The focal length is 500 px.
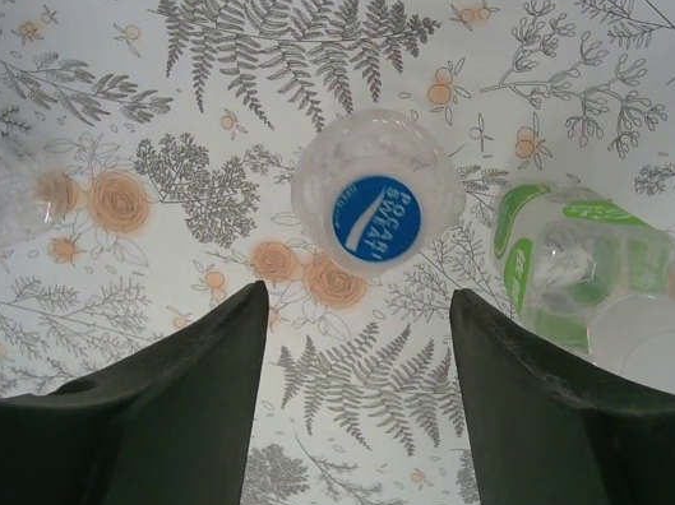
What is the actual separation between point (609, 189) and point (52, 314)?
37.3 centimetres

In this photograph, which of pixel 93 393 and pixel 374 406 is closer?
pixel 93 393

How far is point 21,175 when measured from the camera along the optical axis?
12.77 inches

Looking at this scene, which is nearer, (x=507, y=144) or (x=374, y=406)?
(x=507, y=144)

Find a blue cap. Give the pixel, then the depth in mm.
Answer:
[375, 218], 152 mm

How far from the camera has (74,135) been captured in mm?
316

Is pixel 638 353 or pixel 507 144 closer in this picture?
pixel 638 353

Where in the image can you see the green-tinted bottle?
[567,265]

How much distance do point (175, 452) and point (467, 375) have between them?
7.5cm

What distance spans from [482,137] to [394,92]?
2.22 inches

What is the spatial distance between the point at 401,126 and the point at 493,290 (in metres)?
0.12

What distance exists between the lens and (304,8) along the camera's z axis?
0.27 m

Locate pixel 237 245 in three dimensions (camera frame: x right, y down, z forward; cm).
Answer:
(-6.3, -0.5, 32.4)

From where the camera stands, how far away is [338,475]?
37.0 cm

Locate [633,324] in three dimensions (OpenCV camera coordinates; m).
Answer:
(0.090, 0.022, 0.148)

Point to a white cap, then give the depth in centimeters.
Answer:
(655, 346), 14.0 centimeters

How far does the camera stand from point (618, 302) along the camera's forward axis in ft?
0.52

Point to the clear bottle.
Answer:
(318, 176)

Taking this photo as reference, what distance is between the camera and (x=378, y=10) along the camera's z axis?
0.27m

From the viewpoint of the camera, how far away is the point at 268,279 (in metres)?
0.33

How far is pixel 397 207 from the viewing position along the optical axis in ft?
0.49
